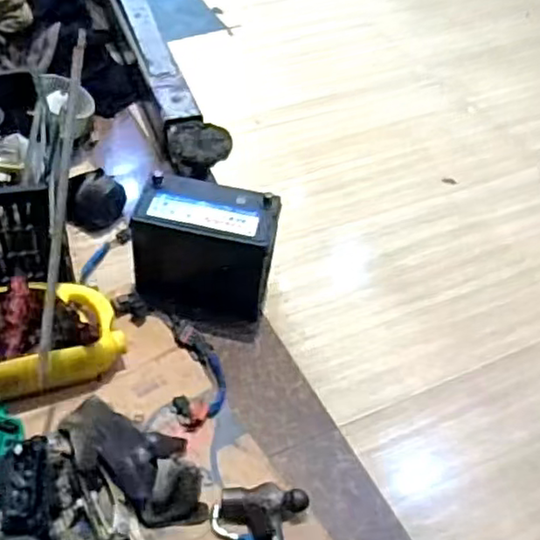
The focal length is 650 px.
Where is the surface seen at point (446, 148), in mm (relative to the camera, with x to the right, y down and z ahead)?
(403, -284, 1574)

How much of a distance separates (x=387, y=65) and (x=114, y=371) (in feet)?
3.73

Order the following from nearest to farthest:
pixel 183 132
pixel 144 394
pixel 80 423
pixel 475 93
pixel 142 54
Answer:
pixel 80 423, pixel 144 394, pixel 183 132, pixel 142 54, pixel 475 93

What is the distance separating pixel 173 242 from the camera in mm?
1155

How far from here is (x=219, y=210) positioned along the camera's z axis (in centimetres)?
106.6

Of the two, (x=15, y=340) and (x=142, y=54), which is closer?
(x=15, y=340)

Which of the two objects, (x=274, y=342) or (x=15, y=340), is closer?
(x=15, y=340)

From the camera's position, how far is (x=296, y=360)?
1142mm

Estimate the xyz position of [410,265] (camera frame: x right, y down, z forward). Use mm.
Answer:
(279, -9, 1359)

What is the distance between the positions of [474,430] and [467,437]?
0.067 feet

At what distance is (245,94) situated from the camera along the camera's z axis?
1.70 meters

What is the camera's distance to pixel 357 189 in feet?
4.99

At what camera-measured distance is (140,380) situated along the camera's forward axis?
1.05 meters

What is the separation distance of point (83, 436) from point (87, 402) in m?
0.08

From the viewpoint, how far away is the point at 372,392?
116.2 centimetres

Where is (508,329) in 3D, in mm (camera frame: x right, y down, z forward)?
(426, 109, 1237)

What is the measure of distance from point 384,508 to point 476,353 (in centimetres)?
34.3

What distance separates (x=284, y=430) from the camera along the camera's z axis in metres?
1.04

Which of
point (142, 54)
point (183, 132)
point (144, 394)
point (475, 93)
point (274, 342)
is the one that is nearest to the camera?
point (144, 394)

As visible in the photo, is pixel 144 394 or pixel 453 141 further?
pixel 453 141

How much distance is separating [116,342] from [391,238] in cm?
67.3

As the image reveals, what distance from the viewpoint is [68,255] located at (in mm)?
1216

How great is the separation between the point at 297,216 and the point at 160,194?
19.39 inches
